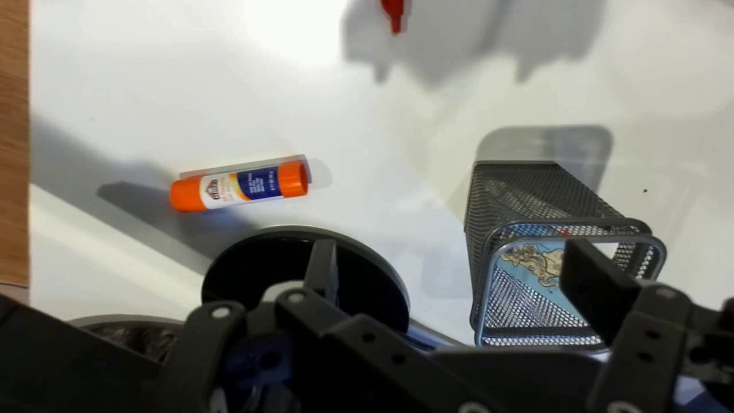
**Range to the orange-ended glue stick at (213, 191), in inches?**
Looks like 12.6 inches.

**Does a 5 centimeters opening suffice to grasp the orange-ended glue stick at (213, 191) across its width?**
yes

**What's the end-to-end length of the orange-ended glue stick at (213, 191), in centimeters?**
11.0 centimeters end to end.

